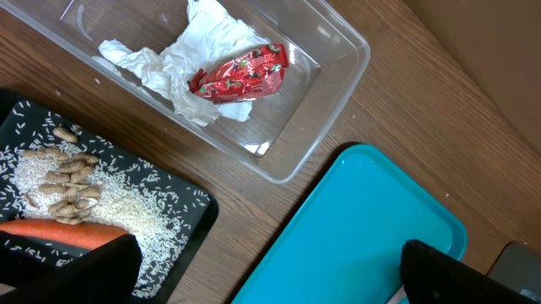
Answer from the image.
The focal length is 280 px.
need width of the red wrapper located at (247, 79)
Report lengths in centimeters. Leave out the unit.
4.8

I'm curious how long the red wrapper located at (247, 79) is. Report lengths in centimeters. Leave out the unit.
11.4

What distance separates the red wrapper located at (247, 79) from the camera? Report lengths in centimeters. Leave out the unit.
30.8

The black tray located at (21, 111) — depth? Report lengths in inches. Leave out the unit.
12.0

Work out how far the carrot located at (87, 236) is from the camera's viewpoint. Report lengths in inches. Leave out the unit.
12.6

